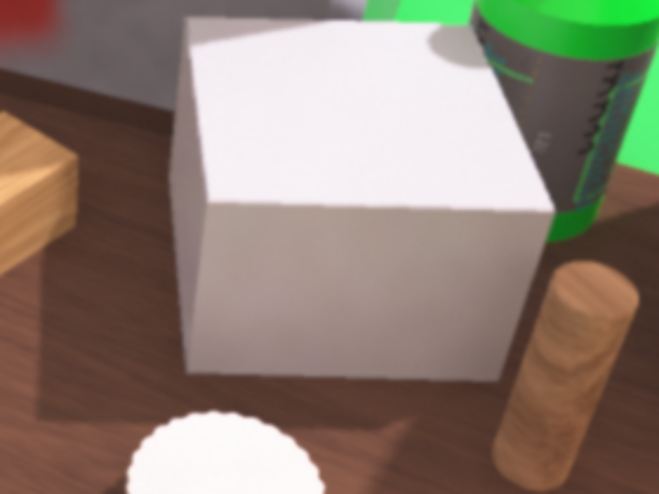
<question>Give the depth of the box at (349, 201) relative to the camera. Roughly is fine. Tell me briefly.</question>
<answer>0.43 m.</answer>
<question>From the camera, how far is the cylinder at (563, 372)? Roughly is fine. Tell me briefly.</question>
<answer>0.42 m, roughly.</answer>
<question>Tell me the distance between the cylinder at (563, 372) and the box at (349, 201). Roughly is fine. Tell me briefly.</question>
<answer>Close to 0.08 m.</answer>
